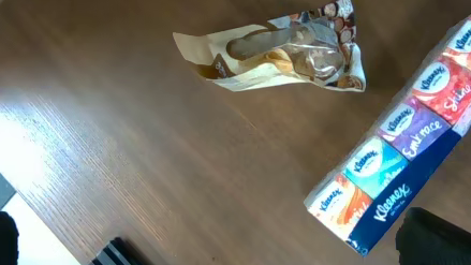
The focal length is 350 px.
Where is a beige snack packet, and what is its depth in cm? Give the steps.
Pixel: (298, 48)
Endpoints: (203, 76), (355, 43)
Span in pixels = √((355 − 203)² + (76 − 43)²) = 156 px
Physical span ≈ 17.4 cm
Depth = focal length × physical span ÷ span in pixels = 350 × 17.4 ÷ 156 = 39.0 cm
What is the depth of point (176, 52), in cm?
45.5
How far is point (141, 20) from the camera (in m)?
0.466
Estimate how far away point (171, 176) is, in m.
0.441
